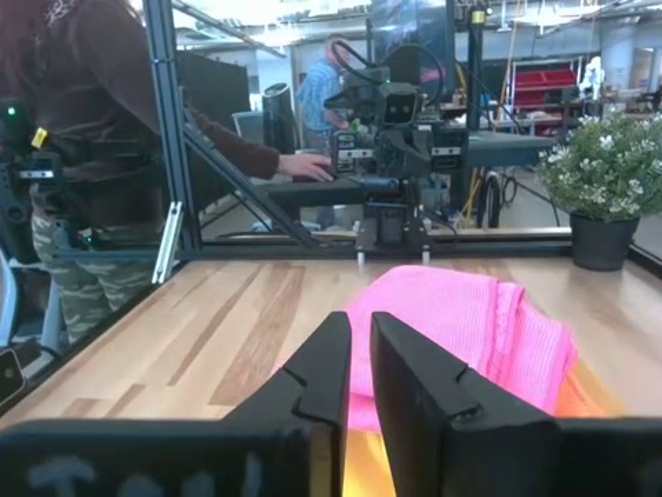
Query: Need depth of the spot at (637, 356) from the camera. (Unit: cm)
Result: 44.4 cm
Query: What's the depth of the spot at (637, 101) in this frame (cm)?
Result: 410.6 cm
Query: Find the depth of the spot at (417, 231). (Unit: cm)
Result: 76.5 cm
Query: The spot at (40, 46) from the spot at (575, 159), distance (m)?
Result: 0.880 m
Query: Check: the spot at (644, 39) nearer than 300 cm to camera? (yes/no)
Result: no
